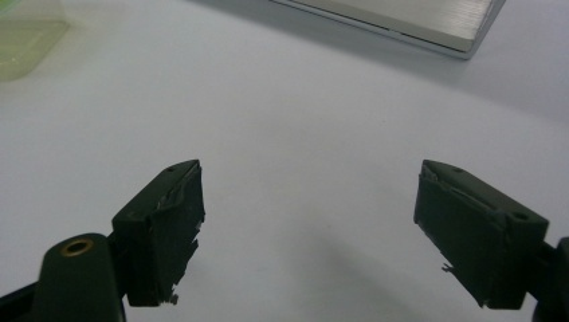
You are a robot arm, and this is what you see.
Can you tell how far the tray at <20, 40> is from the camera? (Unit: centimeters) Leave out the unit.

24

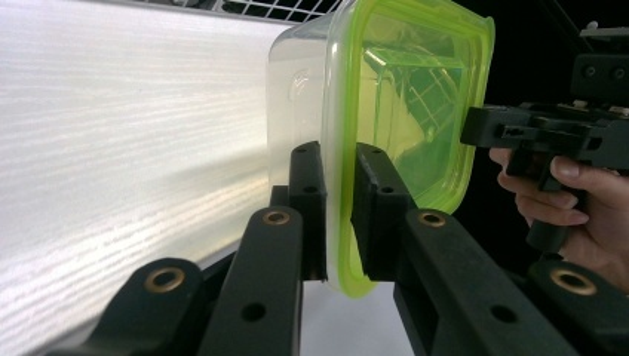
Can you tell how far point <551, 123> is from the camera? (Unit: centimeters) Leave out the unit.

19

